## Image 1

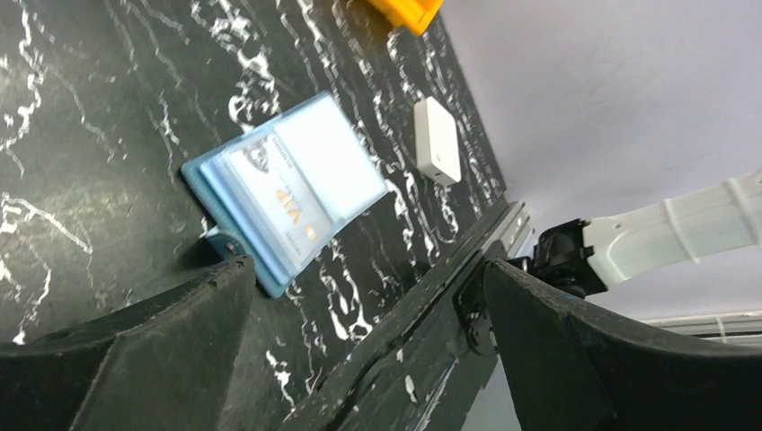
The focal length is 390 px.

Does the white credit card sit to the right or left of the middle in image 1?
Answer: left
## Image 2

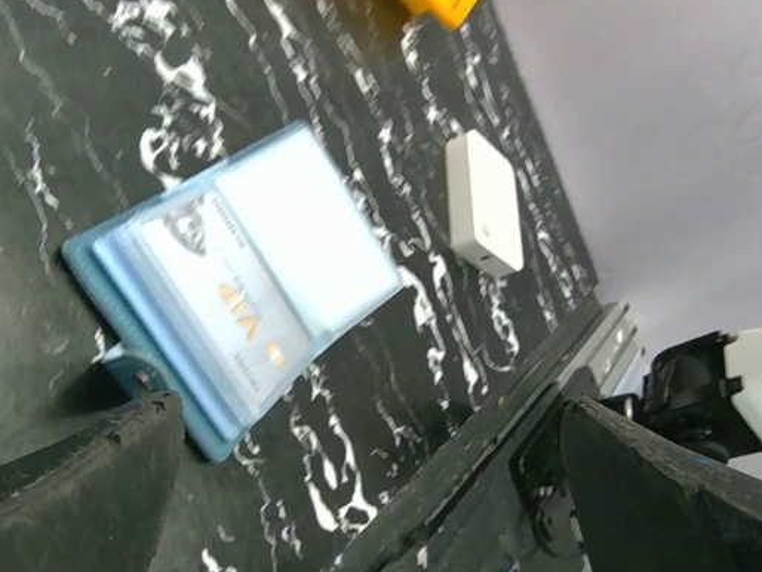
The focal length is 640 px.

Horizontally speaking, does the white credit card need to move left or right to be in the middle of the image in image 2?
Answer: right
